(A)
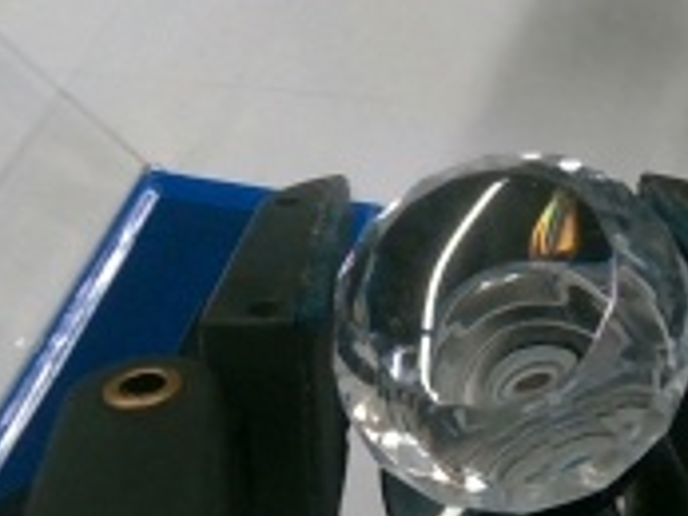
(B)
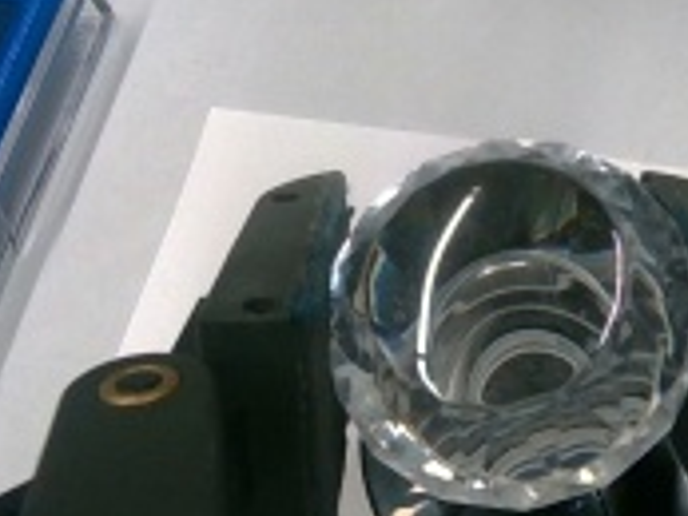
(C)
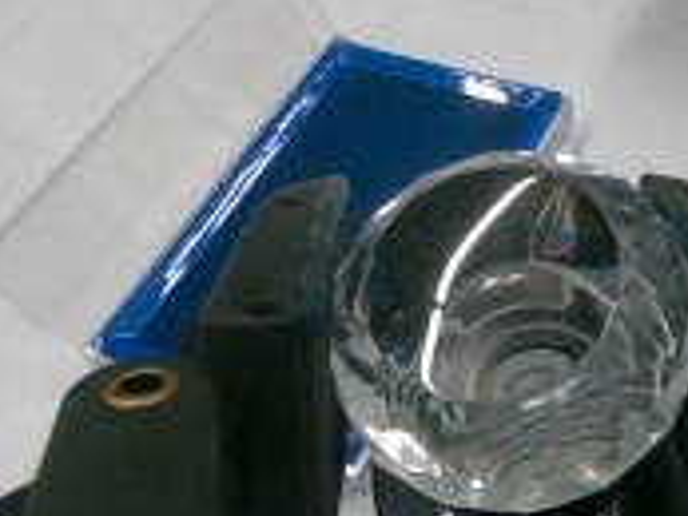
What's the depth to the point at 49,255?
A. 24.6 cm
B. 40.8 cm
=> A
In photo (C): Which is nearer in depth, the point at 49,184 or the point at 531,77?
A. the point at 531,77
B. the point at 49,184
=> B
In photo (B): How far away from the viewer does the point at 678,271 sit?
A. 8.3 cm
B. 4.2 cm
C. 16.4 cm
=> A
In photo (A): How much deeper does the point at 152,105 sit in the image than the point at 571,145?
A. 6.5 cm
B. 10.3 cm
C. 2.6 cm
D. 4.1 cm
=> A
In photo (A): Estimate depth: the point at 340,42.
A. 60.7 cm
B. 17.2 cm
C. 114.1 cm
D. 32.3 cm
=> D
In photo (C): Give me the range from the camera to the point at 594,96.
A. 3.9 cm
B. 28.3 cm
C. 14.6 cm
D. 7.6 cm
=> B
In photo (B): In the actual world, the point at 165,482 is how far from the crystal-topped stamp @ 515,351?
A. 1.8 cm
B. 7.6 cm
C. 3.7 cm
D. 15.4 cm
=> C
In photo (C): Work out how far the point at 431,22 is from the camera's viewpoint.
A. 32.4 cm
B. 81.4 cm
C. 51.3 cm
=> A
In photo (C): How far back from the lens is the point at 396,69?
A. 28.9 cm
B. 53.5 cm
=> A
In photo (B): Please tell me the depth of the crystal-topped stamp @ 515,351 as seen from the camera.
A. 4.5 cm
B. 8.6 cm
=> B
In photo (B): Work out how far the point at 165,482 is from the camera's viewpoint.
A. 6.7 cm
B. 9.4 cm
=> A
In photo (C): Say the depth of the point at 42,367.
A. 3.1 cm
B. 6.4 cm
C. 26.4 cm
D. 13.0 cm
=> C
